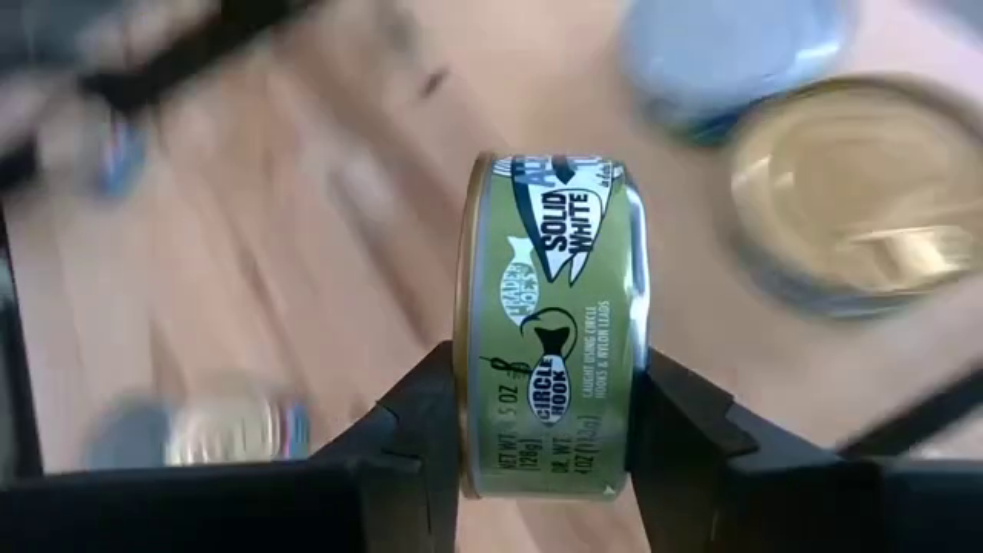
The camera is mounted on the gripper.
Prompt: Could a parallel gripper set to 1.8 centimeters close around the green-labelled round gold tin seen at x=547, y=321? Return JSON.
Response: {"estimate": false}

Prompt: how long the green-labelled round gold tin seen at x=547, y=321 in real life
Give it in cm. Return JSON.
Response: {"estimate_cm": 6.4}

Prompt: For this image, determine the depth of the green-labelled round gold tin seen at x=547, y=321. Give it in cm. Return JSON.
Response: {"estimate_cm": 8.2}

